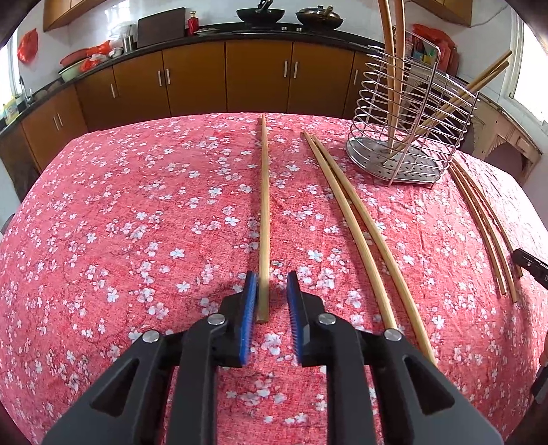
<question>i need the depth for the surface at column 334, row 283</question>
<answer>I'd estimate 13.2 centimeters.</answer>
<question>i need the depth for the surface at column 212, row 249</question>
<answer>I'd estimate 14.3 centimeters.</answer>
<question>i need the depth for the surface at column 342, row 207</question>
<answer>I'd estimate 17.3 centimeters.</answer>
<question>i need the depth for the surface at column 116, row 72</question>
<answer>I'd estimate 83.1 centimeters.</answer>
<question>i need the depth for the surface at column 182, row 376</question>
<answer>I'd estimate 4.7 centimeters.</answer>
